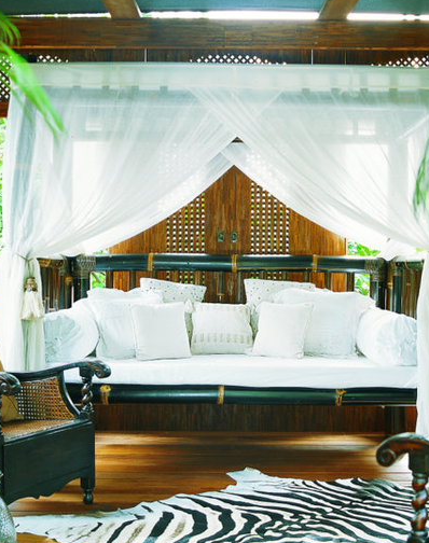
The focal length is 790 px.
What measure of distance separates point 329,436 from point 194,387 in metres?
1.28

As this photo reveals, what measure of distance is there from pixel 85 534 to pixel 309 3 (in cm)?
332

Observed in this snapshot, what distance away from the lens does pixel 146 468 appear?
4663 mm

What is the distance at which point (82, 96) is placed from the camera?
14.6 ft

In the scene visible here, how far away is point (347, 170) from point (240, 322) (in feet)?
4.70

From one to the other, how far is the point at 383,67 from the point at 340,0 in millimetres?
480

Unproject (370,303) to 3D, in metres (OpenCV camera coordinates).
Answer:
(1.07, 0.22, 5.43)

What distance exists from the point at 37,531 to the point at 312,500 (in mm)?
1353

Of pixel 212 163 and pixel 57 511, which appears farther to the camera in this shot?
pixel 212 163

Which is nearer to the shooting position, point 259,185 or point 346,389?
point 346,389

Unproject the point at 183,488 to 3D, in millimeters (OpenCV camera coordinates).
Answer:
(-162, 1151, 4243)

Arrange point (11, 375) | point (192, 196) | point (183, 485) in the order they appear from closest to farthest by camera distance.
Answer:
point (11, 375) < point (183, 485) < point (192, 196)

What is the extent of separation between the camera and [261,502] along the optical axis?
3.99 meters

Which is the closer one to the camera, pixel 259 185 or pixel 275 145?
pixel 275 145

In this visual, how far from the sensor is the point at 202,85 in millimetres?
4419

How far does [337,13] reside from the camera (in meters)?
4.41

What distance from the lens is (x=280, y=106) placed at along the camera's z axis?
4452mm

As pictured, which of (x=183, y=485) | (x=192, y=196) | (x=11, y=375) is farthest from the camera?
(x=192, y=196)

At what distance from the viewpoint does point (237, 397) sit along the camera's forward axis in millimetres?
4718

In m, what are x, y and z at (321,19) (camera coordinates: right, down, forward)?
(0.62, -1.46, 4.53)

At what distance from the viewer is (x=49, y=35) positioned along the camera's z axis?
4.62 metres

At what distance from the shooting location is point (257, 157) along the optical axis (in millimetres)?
5461

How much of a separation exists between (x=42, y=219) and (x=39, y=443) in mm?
1359
